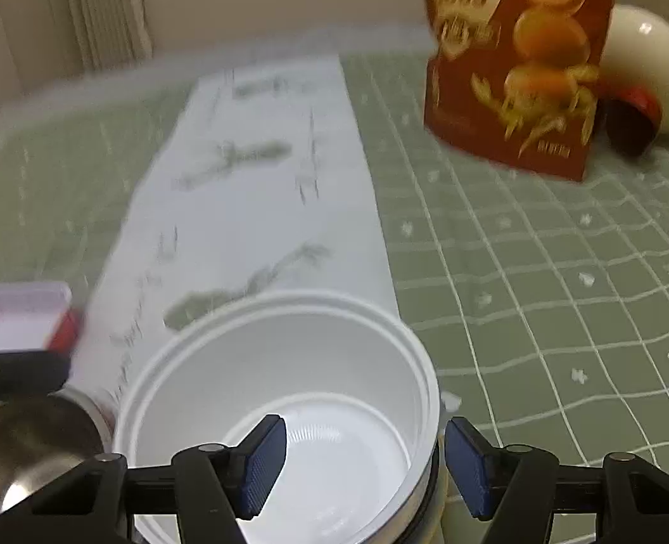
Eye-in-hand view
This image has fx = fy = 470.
### How far back from the lens is the spot at pixel 426,188? Answer in a sentence.
I'd say 51.2 cm.

### Guess how far the spot at pixel 509,368 is from the lens. Tell me briefly.
Somewhere near 31.9 cm.

### How far away from the viewer does the spot at pixel 98,45 sit? Answer in a sentence.
The camera is 190.6 cm from the spot at pixel 98,45.

### From the camera, how far is the spot at pixel 128,136? Tell me briefly.
Looks like 76.9 cm.

### How far does the camera sit from the spot at pixel 354,72? Tell me briefly.
About 84.7 cm from the camera.

### At what distance from the camera does the spot at pixel 337,40 appear? Tell me briefly.
Maybe 107.7 cm.

